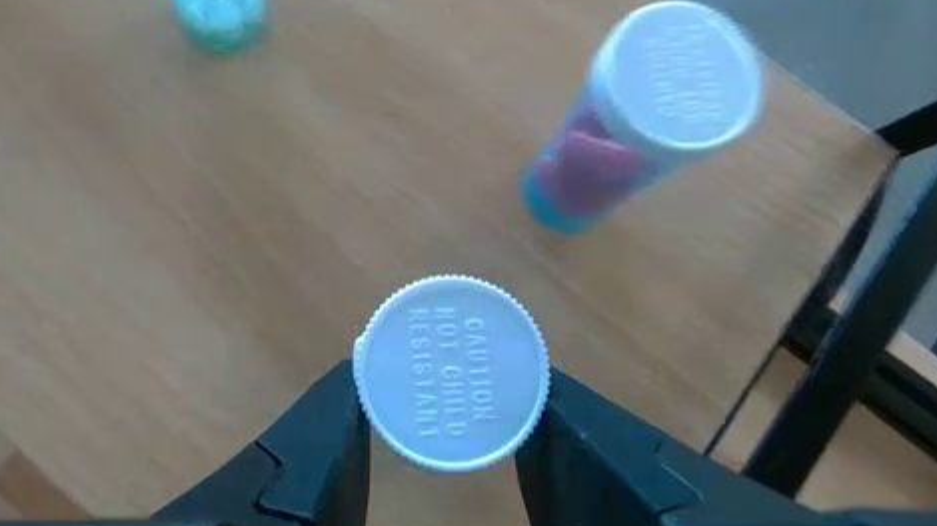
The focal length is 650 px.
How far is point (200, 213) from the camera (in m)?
0.16
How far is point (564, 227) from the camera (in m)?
0.16
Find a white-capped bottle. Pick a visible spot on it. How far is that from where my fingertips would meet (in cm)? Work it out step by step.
Where the fingertips would meet: pixel (448, 383), depth ≈ 10.9 cm
White-capped bottle: pixel (452, 371), depth ≈ 8.9 cm
Ahead = object depth − fingertip depth = 8.9 − 10.9 = -2.0 cm
Right of the fingertips ≈ -0.1 cm
Down from the fingertips ≈ -0.5 cm
Total distance = √(ahead² + right² + down²) = √((-2.0)² + (-0.1)² + (-0.5)²) = 2.1 cm
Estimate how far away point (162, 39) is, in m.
0.17
